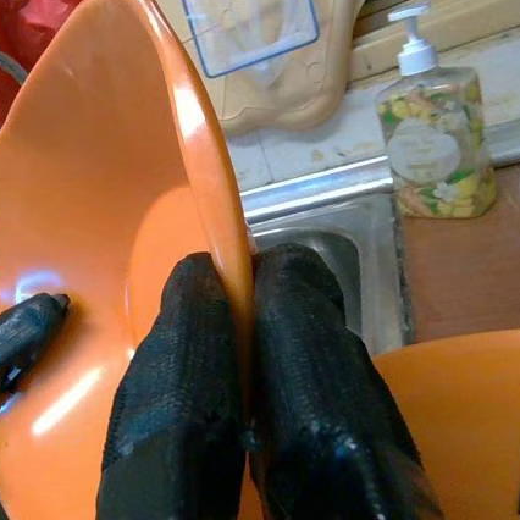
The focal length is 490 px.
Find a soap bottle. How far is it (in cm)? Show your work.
Position in the image: (431, 116)
Edges: (412, 6), (448, 218)
Size in the image = √((448 - 412)² + (218 - 6)²) = 215 px
True size ≈ 18.0 cm
Distance from the camera = focal length · true size / size in the image = 490 · 18.0 / 215 = 41.0 cm
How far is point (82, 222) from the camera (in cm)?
23.4
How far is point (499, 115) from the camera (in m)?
0.499
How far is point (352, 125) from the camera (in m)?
0.559
